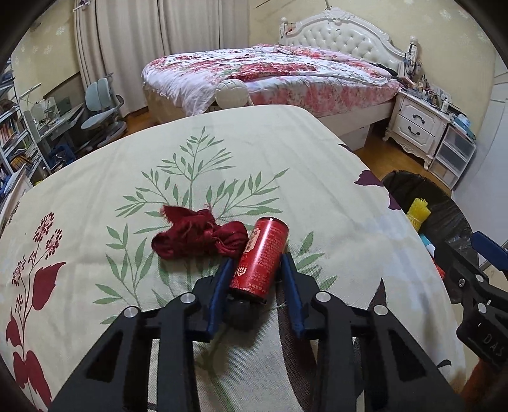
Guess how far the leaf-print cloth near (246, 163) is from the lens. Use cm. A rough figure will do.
From where the picture was taken, the leaf-print cloth near (246, 163) is about 20 centimeters away.
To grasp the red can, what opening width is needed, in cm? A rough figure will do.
The red can is approximately 2 centimeters in width.
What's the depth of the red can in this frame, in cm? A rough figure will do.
As far as I can tell, the red can is 11 centimeters from the camera.
